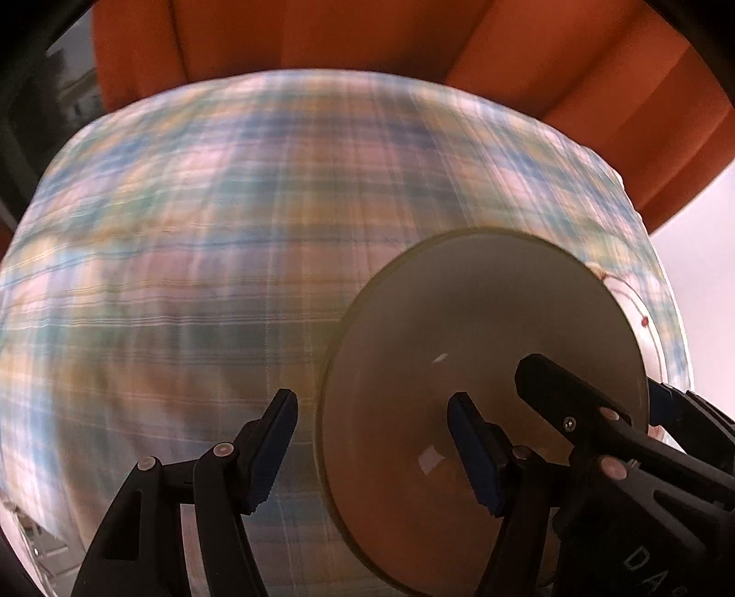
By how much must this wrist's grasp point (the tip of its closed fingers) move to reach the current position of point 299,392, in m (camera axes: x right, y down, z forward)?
(-0.040, 0.006, 0.022)

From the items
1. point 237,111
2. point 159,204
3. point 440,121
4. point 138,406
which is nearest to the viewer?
point 138,406

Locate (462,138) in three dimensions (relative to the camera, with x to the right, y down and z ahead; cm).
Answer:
(11.6, -22.8, 28.8)

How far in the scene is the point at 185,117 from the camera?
222 millimetres

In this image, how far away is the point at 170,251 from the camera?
0.537 ft

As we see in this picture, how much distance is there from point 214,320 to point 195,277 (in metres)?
0.04

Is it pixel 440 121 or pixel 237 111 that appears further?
pixel 440 121

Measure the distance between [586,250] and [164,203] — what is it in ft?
1.46

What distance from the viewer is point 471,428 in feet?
0.28

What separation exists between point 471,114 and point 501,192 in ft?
0.63

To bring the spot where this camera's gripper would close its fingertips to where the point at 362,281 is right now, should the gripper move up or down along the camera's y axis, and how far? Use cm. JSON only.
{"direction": "up", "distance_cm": 6.1}

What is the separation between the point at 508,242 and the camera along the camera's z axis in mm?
88

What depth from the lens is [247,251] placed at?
6.94 inches

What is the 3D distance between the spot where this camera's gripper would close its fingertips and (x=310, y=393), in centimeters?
4.1

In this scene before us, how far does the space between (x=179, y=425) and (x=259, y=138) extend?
0.26 meters

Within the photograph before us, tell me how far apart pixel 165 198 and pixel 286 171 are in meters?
0.11

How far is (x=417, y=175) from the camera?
0.781ft

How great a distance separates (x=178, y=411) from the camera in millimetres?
131

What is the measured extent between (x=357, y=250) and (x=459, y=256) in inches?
4.50

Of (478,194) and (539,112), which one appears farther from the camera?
(539,112)

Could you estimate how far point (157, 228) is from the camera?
16.7 cm

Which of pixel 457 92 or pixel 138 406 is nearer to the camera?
pixel 138 406

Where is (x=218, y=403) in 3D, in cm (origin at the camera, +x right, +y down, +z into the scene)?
(-8.6, 4.7, 13.9)

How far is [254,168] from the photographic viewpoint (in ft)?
0.67

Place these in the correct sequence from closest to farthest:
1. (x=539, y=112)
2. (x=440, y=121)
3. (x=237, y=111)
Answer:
1. (x=237, y=111)
2. (x=440, y=121)
3. (x=539, y=112)

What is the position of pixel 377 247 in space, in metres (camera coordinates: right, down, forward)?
(0.005, -0.052, 0.197)

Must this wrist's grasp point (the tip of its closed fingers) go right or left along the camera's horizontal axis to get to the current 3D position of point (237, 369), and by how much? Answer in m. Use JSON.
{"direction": "left", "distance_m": 0.076}
